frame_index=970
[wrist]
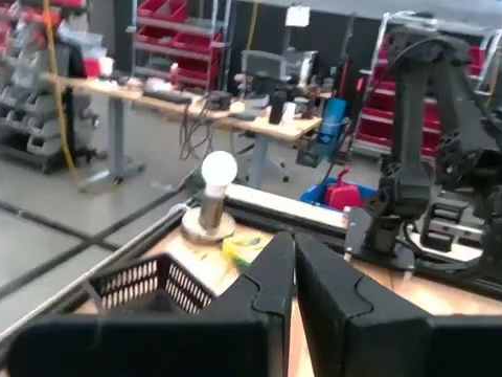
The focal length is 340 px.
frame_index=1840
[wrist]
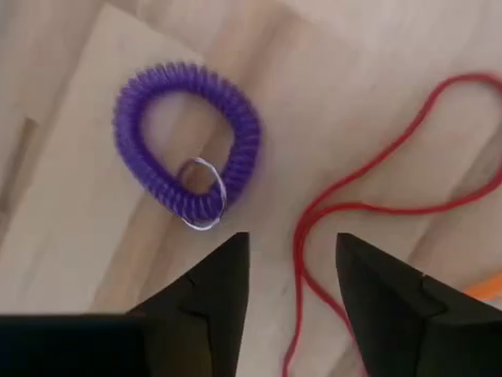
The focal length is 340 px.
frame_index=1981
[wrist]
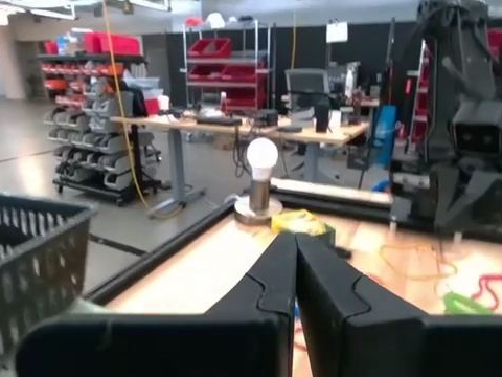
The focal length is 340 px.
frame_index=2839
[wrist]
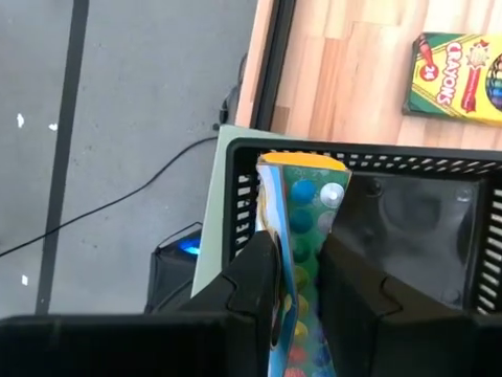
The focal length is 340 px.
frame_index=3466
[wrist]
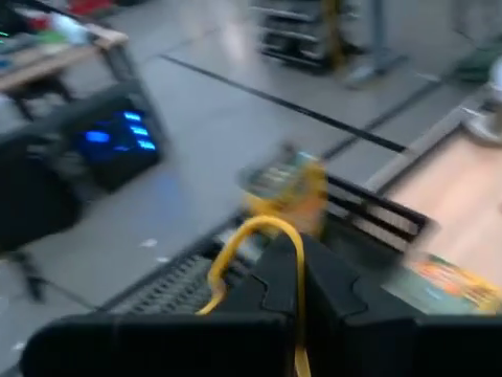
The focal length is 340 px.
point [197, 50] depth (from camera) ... 4.22 metres
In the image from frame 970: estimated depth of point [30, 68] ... 2.32 metres
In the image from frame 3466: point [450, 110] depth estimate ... 2.16 metres
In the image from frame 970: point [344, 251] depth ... 0.61 metres
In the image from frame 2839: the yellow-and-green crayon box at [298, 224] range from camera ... 0.09 metres
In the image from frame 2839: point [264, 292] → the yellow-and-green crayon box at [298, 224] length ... 0.03 metres
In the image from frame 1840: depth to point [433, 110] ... 0.10 metres
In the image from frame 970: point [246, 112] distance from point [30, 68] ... 1.54 metres
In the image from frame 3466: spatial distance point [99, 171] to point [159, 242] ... 0.76 metres
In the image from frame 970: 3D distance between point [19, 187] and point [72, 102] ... 0.73 metres
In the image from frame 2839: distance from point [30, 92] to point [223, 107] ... 0.88 metres
